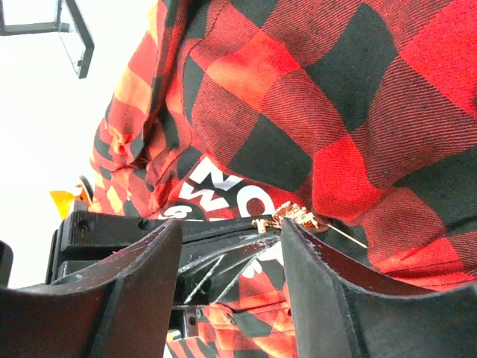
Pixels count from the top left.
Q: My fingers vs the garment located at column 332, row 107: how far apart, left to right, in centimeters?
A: right 4.4 centimeters
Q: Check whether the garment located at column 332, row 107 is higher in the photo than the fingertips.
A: yes
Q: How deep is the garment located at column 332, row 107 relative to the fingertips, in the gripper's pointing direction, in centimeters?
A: 2.4 centimeters
